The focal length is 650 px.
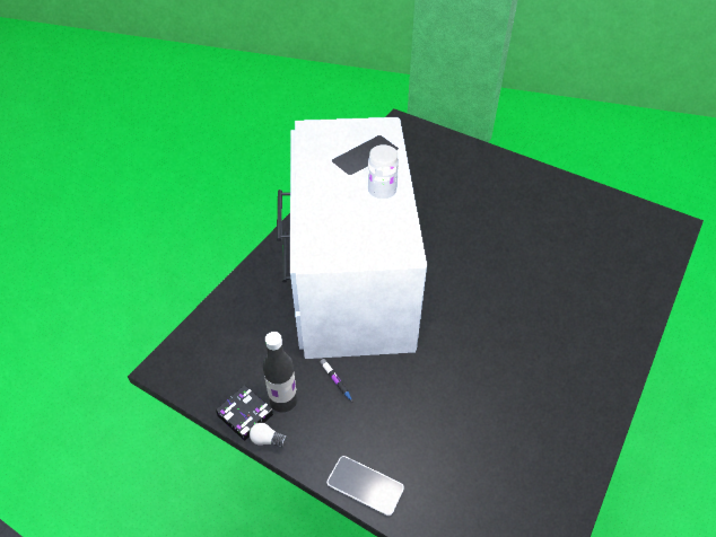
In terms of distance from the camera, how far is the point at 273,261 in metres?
1.673

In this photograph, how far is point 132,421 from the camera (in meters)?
2.225

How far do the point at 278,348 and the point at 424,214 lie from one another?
0.708m

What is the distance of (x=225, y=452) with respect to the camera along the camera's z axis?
7.053ft

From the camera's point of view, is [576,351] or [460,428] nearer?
[460,428]

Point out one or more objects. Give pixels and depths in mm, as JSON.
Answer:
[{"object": "bulb", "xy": [267, 436], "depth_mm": 1315}, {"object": "jar", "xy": [383, 172], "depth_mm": 1329}, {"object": "phone", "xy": [366, 485], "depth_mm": 1277}, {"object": "bottle", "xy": [279, 375], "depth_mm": 1283}]

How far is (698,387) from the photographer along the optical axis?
230.6 cm

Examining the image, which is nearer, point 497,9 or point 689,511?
point 689,511

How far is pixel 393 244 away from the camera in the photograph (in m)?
1.308

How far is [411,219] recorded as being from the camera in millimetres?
1354

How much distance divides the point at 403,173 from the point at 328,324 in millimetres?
380

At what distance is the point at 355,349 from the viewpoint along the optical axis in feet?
4.797

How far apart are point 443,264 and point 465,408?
41.4 cm

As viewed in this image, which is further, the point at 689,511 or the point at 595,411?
the point at 689,511

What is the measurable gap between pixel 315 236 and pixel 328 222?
0.151 ft

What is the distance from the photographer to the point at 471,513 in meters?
1.248

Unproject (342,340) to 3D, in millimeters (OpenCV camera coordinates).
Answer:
(-34, 158, 1432)

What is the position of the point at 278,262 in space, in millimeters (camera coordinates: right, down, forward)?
(-205, -16, 1670)
